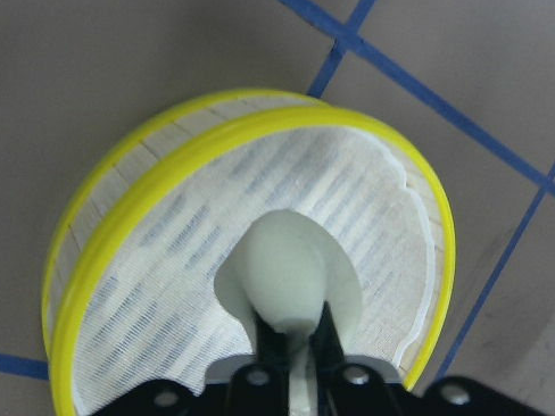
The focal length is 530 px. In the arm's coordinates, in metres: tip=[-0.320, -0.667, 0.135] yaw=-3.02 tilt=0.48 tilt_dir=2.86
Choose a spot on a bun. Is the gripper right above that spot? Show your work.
Bun: at (283, 266)
Where the gripper would land: (177, 206)
Gap right in the picture ≈ -0.002 m
Gap up in the picture ≈ 0.022 m, after correcting for the viewing angle (in raw pixels, the point is below the landing spot)
Picture right, in the arm's axes = (cos(yaw), sin(yaw)) = (cos(-3.02), sin(-3.02)) = (-0.993, -0.121)
Picture up, in the arm's axes = (-sin(yaw), cos(yaw)) = (0.121, -0.993)
Move = gap right × picture right + gap up × picture up = -0.002 × (-0.993, -0.121) + 0.022 × (0.121, -0.993) = (0.005, -0.022) m
Goal = tip + move = (-0.320, -0.667) + (0.005, -0.022) = (-0.315, -0.689) m
Distance to move = √(0.005² + (-0.022)²) = 0.023 m
Lined up (within 0.02 m)? 0.023 ≥ 0.02, so no
